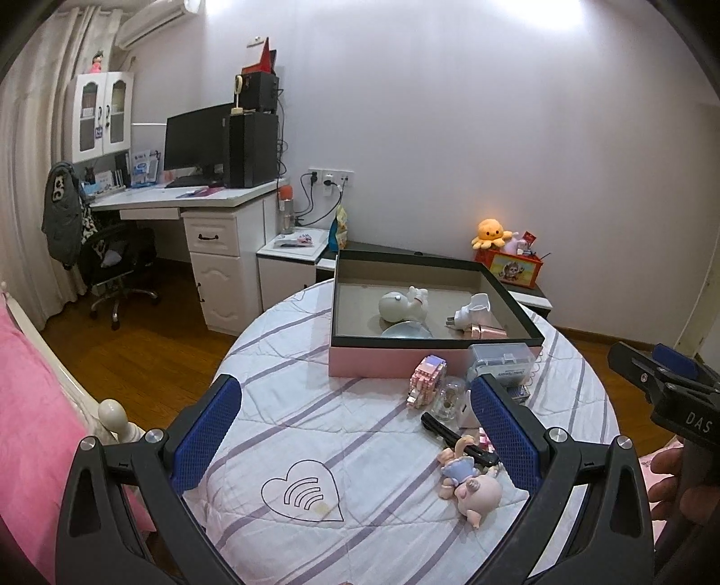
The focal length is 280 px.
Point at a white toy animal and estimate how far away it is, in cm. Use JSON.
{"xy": [396, 307], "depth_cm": 37.3}
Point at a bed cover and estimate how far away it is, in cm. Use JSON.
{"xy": [321, 482], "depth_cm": 19.6}
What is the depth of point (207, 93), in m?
1.20
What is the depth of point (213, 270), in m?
1.17
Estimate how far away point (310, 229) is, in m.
1.51
